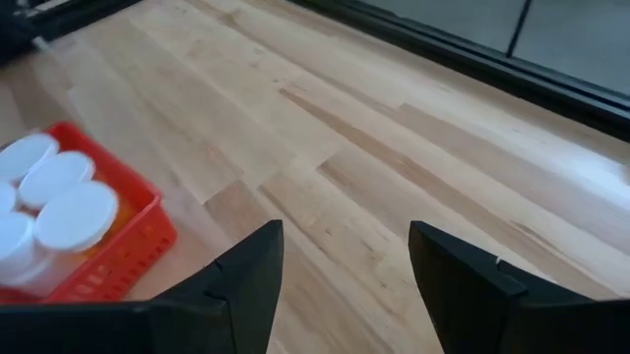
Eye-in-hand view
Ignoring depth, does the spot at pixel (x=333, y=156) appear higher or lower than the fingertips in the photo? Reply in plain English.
The spot at pixel (x=333, y=156) is higher in the photo.

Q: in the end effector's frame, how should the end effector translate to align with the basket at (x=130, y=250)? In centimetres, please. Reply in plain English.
In the wrist camera view, aligning the jaws with the basket takes a move of 13.6 cm to the left and 6.2 cm down.

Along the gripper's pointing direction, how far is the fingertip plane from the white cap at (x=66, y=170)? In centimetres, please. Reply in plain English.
The remaining forward travel before the fingers are even with the white cap at (x=66, y=170) is 10.9 cm.

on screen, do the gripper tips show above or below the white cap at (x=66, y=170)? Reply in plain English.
In the shot, the gripper tips are below the white cap at (x=66, y=170).

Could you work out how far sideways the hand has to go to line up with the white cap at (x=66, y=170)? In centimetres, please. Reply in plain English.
Compared with the fingertips, the white cap at (x=66, y=170) sits off to the side by 18.6 cm to the left.

